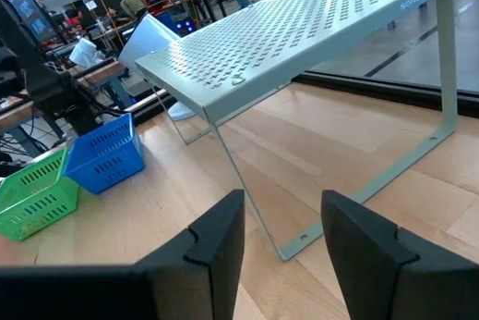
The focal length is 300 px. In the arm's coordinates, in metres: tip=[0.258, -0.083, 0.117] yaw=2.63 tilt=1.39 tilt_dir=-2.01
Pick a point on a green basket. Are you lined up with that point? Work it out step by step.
Green basket: at (35, 196)
Where the gripper would land if it went straight down: below the picture
Error right in the picture ≈ -0.371 m
Error up in the picture ≈ 0.233 m
Picture right, in the arm's axes = (cos(yaw), sin(yaw)) = (cos(2.63), sin(2.63)) = (-0.872, 0.490)
Picture up, in the arm's axes = (-sin(yaw), cos(yaw)) = (-0.490, -0.872)
Move = error right * picture right + error up * picture up = -0.371 * (-0.872, 0.490) + 0.233 * (-0.490, -0.872) = (0.209, -0.385) m
Target = tip + move = (0.258, -0.083) + (0.209, -0.385) = (0.467, -0.468) m
Length of the move = sqrt(0.209^2 + (-0.385)^2) = 0.438 m
Lined up (within 0.02 m)? 0.438 >= 0.02, so no
